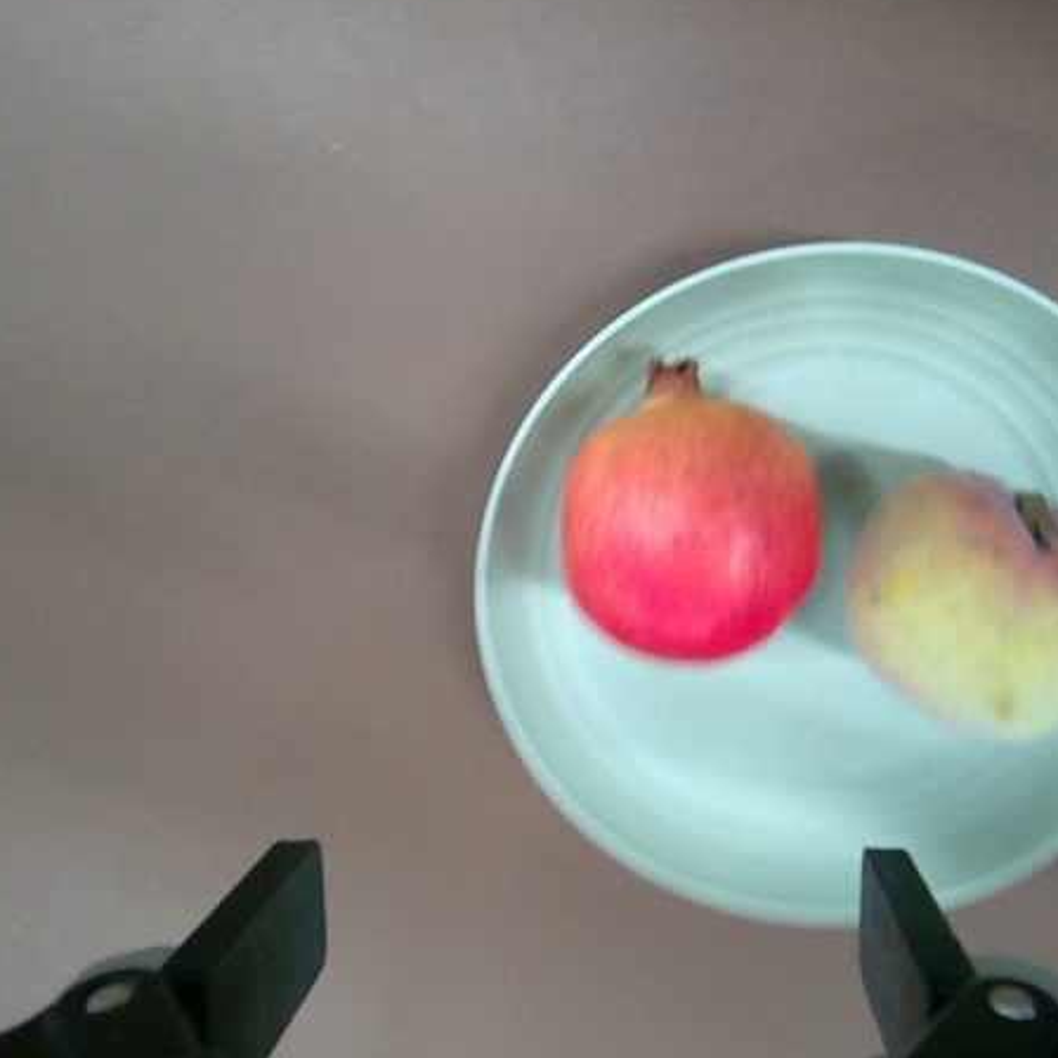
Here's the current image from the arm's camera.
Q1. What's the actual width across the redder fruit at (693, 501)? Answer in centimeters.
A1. Approx. 7.5cm.

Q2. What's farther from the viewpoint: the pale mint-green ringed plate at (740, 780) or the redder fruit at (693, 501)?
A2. The pale mint-green ringed plate.

